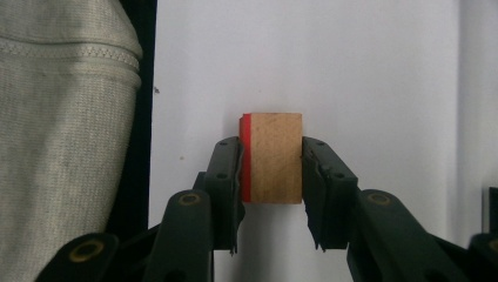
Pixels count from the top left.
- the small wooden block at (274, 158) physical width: 2 cm
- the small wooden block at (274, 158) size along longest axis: 3 cm
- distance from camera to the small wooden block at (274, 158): 8 cm
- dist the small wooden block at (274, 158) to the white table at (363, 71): 7 cm
